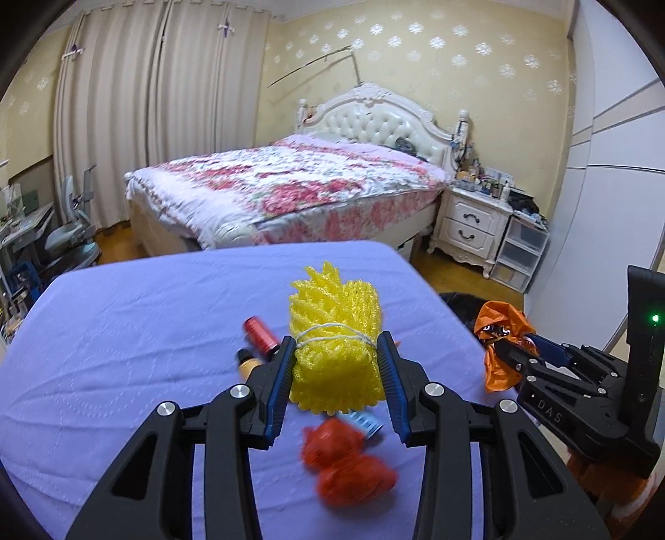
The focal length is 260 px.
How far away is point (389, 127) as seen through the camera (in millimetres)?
1969

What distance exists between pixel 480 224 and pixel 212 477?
6.187 ft

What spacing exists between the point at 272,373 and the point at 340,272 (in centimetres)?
32.5

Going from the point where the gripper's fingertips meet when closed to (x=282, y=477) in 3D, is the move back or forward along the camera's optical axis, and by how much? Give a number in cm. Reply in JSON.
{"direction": "forward", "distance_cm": 2.0}

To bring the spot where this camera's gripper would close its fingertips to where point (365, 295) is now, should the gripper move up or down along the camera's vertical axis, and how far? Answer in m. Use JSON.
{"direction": "up", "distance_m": 0.026}

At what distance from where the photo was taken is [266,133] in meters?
2.869

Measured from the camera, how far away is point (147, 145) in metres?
1.740

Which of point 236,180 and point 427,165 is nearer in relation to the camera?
point 236,180

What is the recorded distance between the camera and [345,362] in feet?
0.327

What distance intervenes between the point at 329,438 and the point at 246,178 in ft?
3.158

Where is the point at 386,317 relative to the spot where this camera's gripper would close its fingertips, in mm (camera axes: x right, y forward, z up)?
(66, 193, -14)

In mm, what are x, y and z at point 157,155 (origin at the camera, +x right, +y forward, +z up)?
(-1796, 1876, 1243)

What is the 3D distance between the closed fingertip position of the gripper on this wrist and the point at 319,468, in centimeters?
10.9

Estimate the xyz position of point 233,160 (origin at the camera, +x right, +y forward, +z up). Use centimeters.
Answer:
(-60.0, 128.9, 69.5)

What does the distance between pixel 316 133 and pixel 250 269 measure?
2402 mm

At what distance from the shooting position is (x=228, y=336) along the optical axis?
27.1cm

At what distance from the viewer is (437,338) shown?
0.964 ft

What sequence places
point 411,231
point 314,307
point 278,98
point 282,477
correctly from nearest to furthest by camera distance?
1. point 314,307
2. point 282,477
3. point 411,231
4. point 278,98

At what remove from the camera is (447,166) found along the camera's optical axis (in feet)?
6.041

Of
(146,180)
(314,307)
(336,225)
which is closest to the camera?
(314,307)

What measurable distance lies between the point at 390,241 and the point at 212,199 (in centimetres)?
89.4

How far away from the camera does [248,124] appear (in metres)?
2.597

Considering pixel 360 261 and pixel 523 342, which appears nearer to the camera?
pixel 523 342

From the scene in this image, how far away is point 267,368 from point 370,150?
2002 mm

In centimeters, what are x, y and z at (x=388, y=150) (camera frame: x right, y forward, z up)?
(39.7, 172.6, 97.8)

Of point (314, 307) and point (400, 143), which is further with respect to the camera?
point (400, 143)

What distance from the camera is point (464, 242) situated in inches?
66.04
